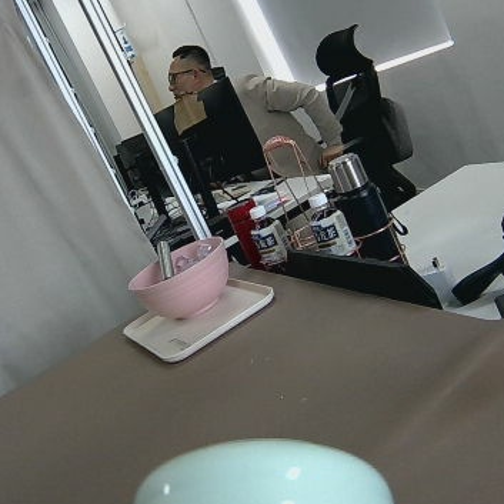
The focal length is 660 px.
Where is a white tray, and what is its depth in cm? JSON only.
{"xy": [169, 337], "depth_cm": 115.8}
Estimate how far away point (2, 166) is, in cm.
186.5
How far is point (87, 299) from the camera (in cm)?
193.6
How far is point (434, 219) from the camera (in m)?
1.39
